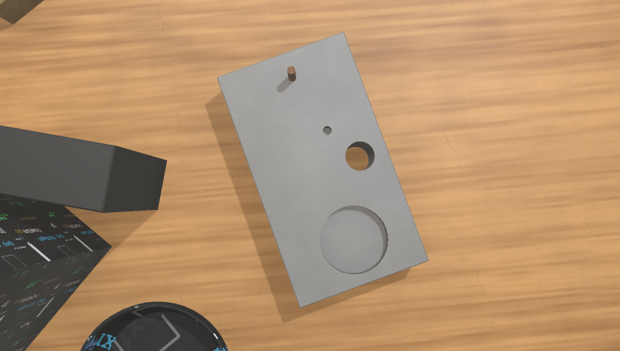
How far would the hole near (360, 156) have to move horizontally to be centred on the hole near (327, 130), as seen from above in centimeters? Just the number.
2.4
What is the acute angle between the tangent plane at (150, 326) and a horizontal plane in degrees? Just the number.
0
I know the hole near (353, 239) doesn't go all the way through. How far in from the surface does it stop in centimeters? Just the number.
0.7
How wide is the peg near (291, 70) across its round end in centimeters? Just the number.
0.4
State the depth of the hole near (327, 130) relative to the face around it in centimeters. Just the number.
0.7
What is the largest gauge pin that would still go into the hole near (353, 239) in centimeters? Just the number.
3.9
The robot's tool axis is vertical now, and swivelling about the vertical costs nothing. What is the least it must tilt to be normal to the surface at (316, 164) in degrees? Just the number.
0
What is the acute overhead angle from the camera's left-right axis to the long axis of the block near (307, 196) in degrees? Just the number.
70
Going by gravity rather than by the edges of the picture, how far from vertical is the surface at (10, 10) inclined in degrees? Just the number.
0
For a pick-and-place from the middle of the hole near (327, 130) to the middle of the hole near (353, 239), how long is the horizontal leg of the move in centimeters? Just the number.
6.3
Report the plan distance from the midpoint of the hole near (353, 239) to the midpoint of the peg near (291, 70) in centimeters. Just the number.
9.8
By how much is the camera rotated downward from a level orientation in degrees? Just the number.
87
